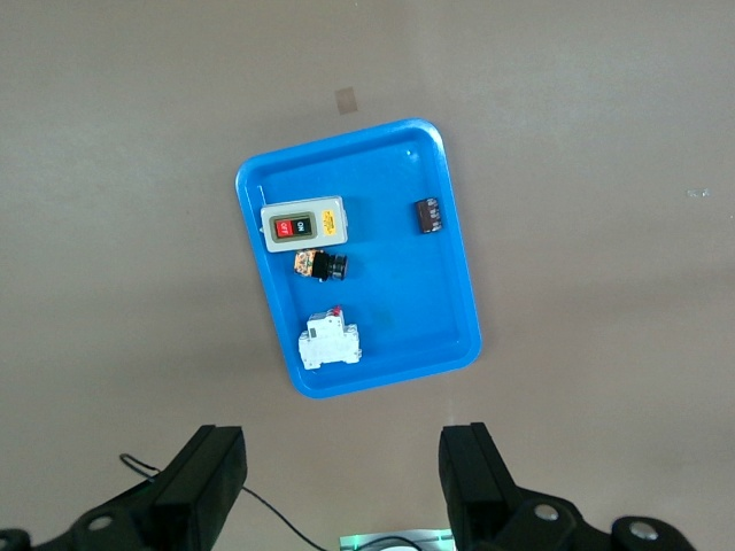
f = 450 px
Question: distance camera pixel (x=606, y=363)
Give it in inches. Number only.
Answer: 25.0

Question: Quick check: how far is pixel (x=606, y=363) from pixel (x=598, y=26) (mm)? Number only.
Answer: 444

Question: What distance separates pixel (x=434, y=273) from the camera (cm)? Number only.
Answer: 60.7

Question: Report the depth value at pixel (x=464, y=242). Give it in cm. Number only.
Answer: 59.9

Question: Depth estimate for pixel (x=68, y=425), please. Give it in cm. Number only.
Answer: 65.6

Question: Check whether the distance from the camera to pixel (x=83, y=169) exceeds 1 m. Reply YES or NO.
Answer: NO

